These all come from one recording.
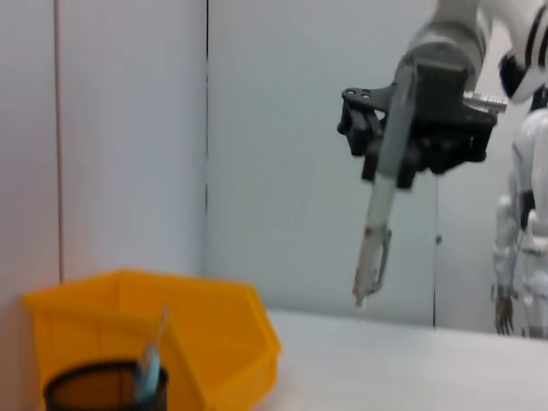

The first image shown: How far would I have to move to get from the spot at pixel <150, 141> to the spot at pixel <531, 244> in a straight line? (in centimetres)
143.9 cm
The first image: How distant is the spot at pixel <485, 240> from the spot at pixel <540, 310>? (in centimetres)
65.3 cm
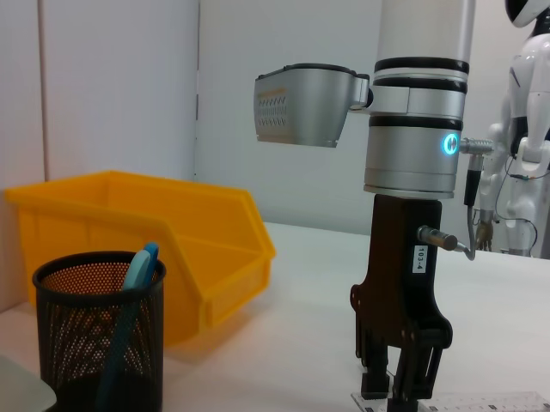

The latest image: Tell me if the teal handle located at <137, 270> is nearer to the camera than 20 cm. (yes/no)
no
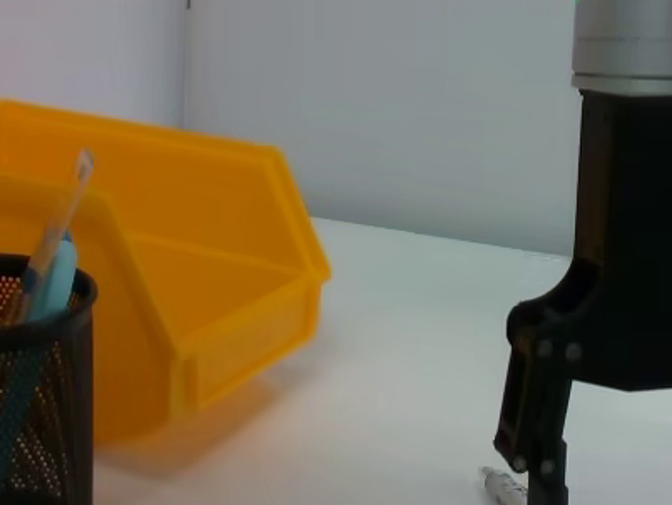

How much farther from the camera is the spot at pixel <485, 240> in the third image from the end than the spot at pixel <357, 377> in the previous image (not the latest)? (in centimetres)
190.8 cm
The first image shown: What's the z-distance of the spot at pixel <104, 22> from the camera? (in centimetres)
61.7 cm
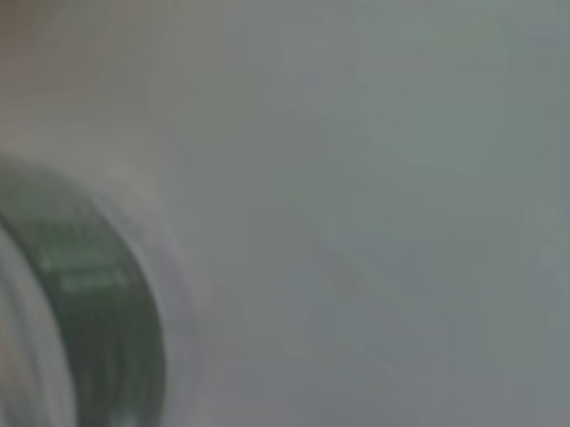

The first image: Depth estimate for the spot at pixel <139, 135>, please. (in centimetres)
70.8 cm
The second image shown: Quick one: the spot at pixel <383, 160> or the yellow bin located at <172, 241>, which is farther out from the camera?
the yellow bin located at <172, 241>
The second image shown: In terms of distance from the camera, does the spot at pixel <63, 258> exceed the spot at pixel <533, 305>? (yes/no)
no
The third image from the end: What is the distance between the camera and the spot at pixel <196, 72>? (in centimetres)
87.7 cm
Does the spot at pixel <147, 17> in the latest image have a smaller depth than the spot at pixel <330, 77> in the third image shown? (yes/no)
yes
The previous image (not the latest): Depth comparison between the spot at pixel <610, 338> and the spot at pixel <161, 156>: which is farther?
the spot at pixel <161, 156>
